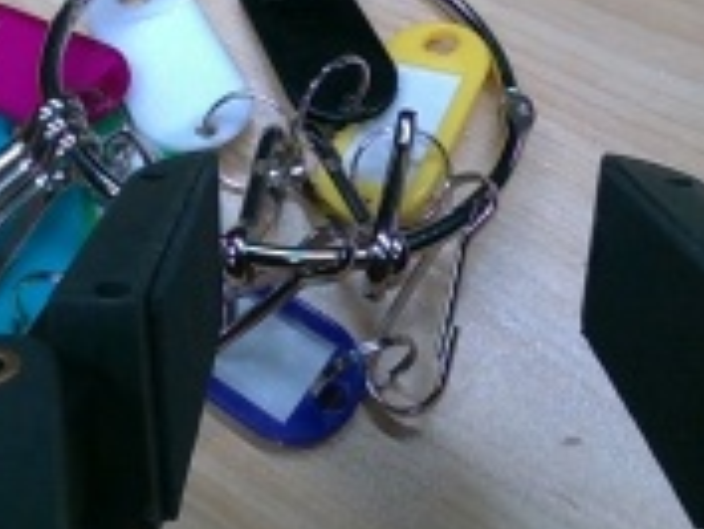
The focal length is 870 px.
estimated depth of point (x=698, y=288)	0.081 m
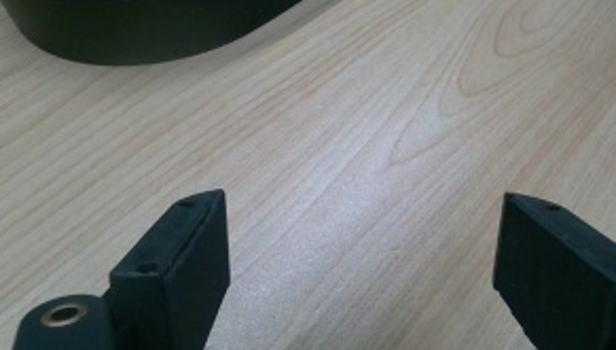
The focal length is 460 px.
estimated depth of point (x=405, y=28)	0.208 m
